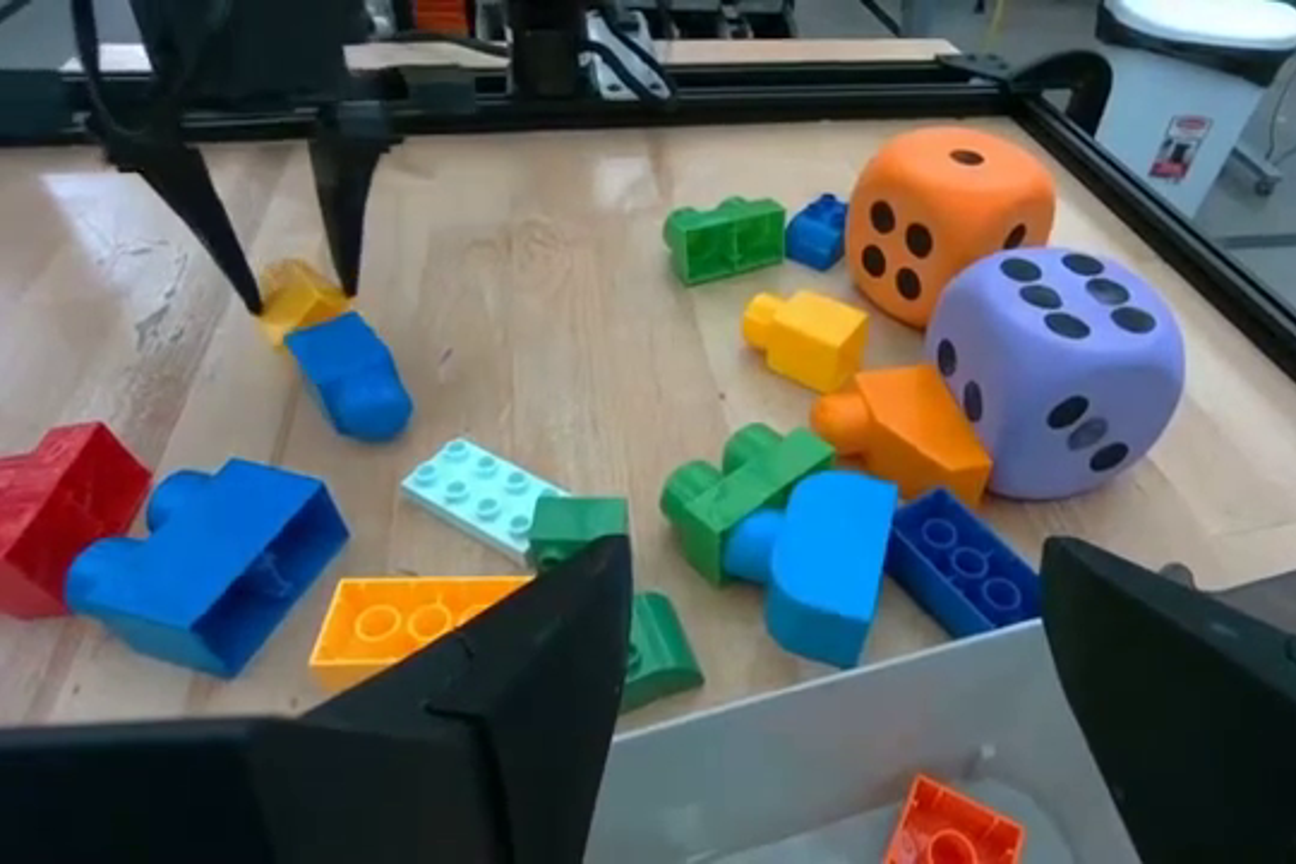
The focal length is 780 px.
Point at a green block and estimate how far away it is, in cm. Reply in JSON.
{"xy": [728, 238], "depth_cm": 42.7}
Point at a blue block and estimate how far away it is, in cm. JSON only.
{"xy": [190, 589], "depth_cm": 23.8}
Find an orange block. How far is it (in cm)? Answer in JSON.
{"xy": [894, 423], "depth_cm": 31.6}
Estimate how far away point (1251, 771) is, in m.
0.066
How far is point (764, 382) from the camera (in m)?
0.375
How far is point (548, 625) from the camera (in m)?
0.077
